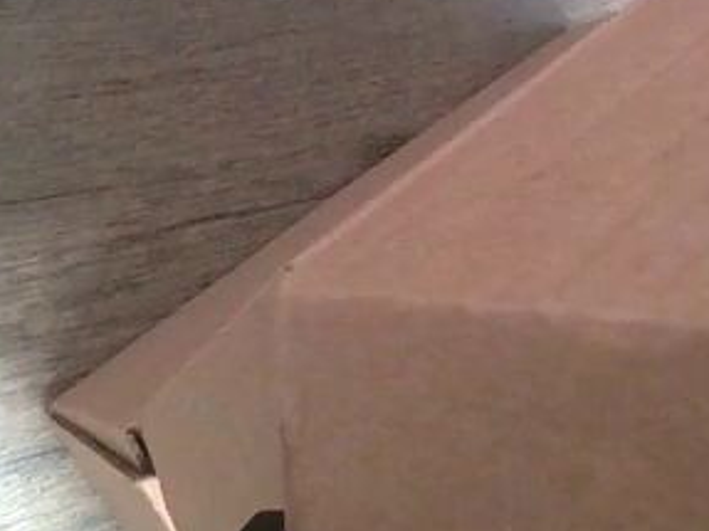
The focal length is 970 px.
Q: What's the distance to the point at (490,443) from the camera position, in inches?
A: 2.7 inches
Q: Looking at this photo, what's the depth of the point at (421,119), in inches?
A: 10.0 inches
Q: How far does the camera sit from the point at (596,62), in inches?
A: 3.6 inches
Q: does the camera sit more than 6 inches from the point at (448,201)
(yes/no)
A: no
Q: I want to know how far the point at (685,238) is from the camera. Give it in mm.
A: 66 millimeters
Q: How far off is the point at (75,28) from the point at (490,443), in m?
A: 0.161 meters
